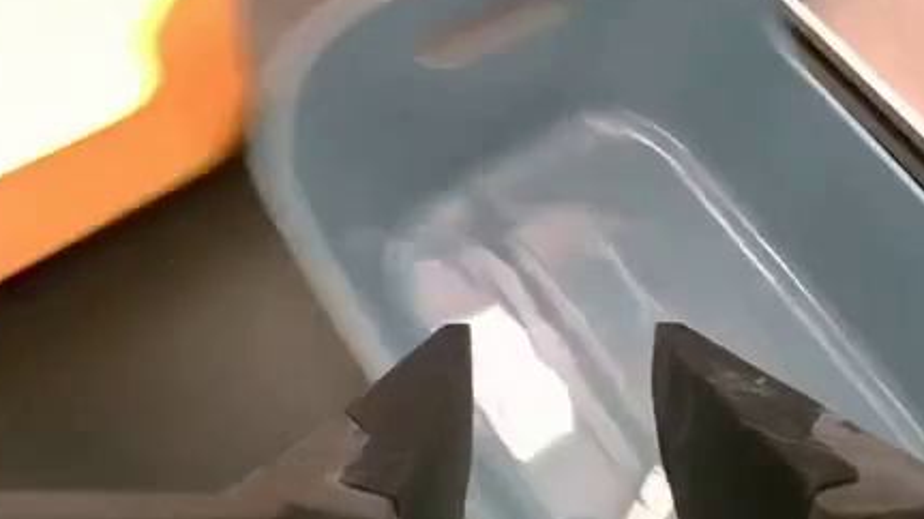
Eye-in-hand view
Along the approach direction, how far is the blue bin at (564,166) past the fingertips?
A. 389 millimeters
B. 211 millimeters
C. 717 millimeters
B
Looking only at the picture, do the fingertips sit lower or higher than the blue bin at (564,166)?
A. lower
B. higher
A
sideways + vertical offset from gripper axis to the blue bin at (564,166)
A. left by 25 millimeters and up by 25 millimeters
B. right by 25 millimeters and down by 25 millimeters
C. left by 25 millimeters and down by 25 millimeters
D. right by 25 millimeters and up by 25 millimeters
B
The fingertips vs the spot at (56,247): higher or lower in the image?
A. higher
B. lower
B
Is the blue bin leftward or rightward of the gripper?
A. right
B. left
A
